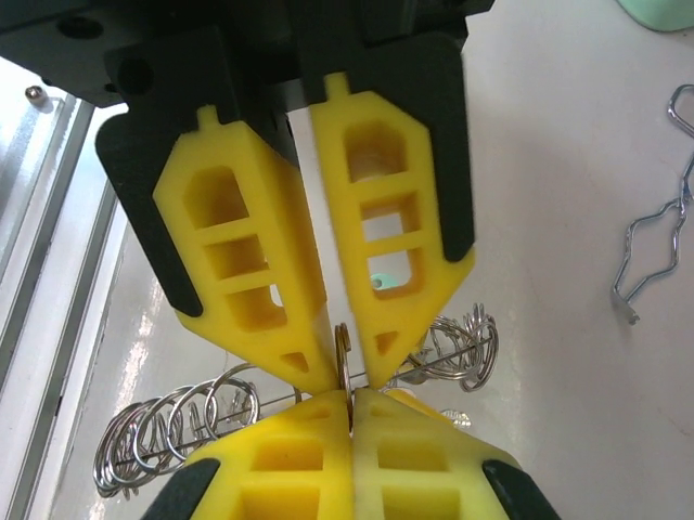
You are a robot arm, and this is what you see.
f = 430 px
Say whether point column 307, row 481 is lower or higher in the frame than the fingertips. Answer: Lower
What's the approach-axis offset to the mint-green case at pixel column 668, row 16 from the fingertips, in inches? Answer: ~12.9 inches
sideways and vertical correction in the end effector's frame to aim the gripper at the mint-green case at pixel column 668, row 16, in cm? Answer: Right 25.8 centimeters, up 9.4 centimeters
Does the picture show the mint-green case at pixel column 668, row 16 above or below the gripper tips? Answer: Above
